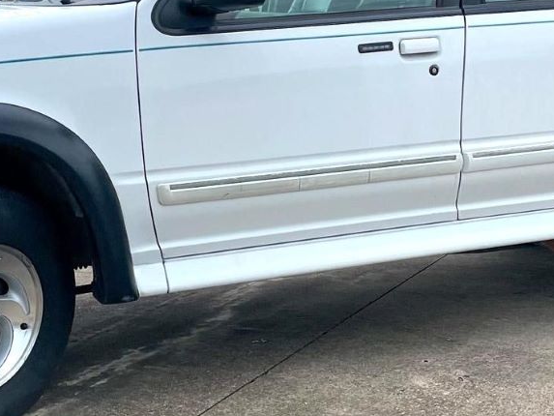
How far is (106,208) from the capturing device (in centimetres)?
412

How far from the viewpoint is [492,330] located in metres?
5.22

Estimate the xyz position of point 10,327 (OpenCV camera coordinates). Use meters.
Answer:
(-0.88, 0.39, 4.18)

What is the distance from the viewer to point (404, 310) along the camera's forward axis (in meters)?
5.60

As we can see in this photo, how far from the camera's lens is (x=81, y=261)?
14.5 ft

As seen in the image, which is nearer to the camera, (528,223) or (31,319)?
(31,319)

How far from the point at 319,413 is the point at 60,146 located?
1242 millimetres

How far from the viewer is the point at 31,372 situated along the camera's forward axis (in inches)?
164

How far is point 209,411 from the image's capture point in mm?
4332

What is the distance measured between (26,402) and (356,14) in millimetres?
1772

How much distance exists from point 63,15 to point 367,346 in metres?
1.84

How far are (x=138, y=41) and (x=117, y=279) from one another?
0.79 meters

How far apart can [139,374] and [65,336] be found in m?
0.58

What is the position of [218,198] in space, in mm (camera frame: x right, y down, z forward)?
(-203, -33, 4321)

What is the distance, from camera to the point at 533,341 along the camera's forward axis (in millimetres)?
5048

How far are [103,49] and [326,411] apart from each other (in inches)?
56.0

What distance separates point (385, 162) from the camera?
179 inches

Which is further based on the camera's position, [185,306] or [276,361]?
[185,306]

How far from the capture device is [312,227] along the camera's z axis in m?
4.52

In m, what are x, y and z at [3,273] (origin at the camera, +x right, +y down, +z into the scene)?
(-0.89, 0.21, 4.10)
